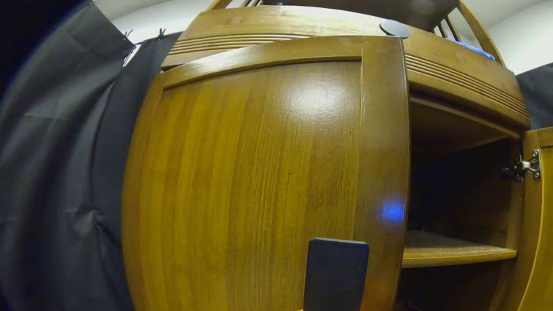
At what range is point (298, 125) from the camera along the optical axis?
169 millimetres

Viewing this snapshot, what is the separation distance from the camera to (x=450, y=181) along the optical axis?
42.1 cm

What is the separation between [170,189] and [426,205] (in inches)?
23.05

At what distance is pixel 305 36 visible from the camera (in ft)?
0.839

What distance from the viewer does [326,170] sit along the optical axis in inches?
6.07

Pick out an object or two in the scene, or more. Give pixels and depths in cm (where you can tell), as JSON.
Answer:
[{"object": "shoe cabinet", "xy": [327, 22]}, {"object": "handle", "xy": [334, 299], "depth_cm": 9.2}]

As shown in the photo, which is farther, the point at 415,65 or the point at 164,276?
the point at 415,65

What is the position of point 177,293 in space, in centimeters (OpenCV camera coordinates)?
(-9.7, 12.9, 16.1)

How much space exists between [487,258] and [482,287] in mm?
150

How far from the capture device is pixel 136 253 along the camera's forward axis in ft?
0.615

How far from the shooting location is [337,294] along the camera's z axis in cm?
9.3

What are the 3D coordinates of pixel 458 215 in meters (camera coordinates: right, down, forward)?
(0.380, 0.126, 0.364)

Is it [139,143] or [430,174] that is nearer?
[139,143]

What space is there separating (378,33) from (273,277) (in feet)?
1.112

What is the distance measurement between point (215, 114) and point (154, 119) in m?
0.083

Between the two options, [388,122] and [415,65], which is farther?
[415,65]

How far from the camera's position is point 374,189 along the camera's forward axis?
5.44 inches

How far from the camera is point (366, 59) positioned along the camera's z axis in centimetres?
16.9
